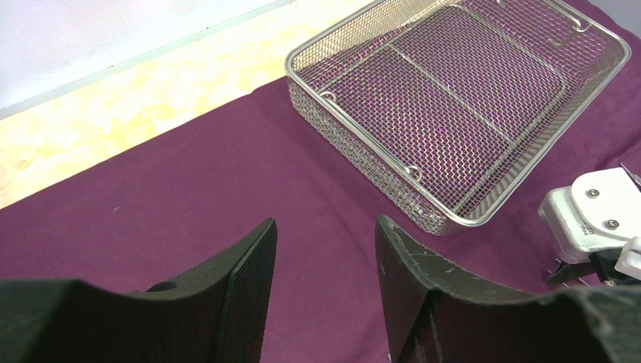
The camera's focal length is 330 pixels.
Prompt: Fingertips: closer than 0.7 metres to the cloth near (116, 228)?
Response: Yes

